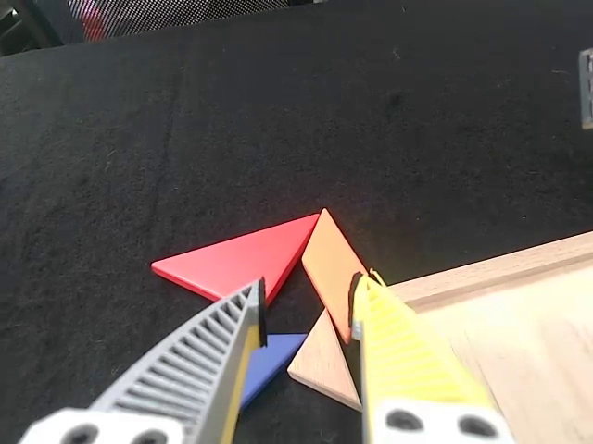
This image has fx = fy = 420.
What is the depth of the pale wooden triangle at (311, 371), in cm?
17.9
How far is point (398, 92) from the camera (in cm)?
29.4
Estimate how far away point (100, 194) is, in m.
0.266
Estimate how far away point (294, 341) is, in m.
0.185
